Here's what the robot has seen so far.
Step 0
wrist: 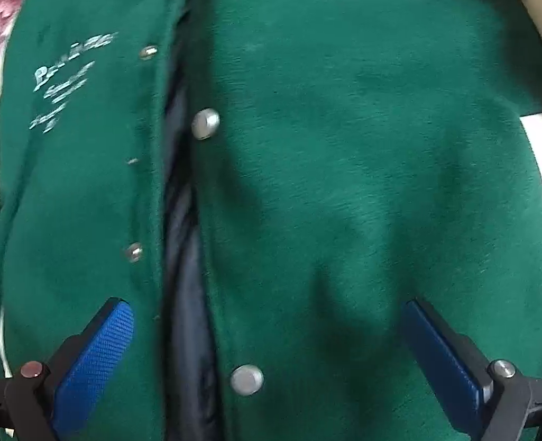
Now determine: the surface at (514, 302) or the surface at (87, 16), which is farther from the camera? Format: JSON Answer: {"value": "surface at (87, 16)"}
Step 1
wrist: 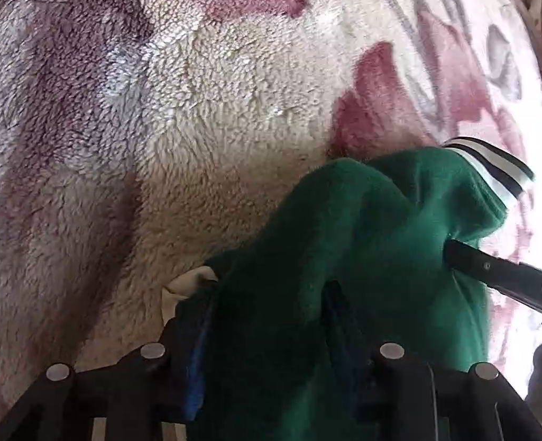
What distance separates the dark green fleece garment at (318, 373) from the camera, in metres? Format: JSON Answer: {"value_m": 0.109}
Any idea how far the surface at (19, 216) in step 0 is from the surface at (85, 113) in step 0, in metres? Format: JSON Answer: {"value_m": 0.087}
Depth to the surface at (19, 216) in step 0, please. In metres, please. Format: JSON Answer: {"value_m": 0.177}
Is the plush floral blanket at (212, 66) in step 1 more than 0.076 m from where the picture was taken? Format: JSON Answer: {"value": true}
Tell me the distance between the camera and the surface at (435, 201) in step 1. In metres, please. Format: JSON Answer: {"value_m": 0.158}
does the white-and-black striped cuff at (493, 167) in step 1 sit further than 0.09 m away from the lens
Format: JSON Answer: {"value": true}
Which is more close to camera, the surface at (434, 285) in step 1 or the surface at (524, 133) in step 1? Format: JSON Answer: {"value": "surface at (434, 285) in step 1"}
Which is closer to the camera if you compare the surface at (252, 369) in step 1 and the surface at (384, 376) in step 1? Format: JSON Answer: {"value": "surface at (384, 376) in step 1"}
